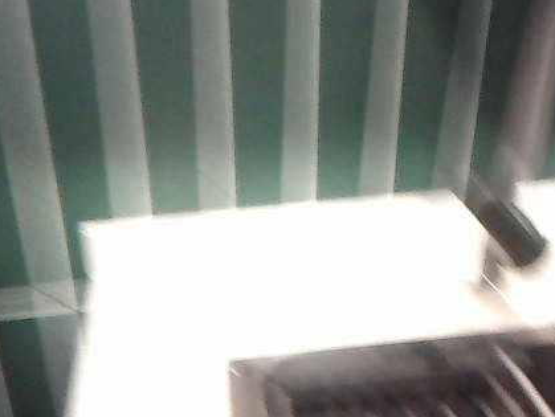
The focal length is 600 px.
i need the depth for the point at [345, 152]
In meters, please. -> about 0.560 m
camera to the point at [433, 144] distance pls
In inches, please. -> about 22.6 in
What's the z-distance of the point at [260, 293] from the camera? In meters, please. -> about 0.551 m
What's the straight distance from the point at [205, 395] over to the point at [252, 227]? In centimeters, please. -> about 18.2 cm
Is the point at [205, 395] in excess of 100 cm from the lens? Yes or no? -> no
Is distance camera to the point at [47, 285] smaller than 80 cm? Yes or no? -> yes
